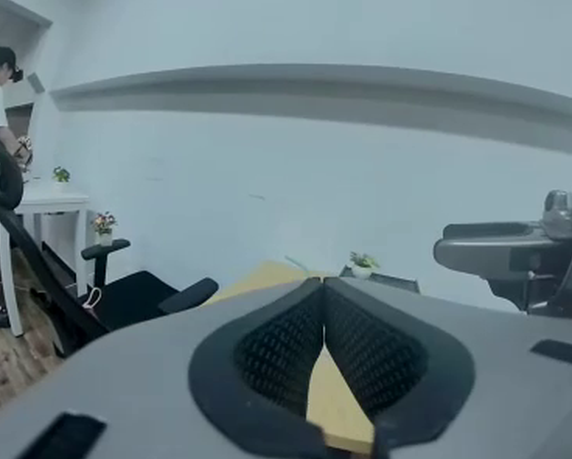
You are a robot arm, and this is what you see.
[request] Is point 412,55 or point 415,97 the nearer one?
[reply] Point 412,55
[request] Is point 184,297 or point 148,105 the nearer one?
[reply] Point 184,297
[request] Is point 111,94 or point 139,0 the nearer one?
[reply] Point 139,0
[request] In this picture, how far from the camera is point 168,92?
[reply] About 1057 millimeters
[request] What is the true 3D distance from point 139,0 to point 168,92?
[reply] About 726 millimeters
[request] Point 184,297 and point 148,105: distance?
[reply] About 1052 millimeters
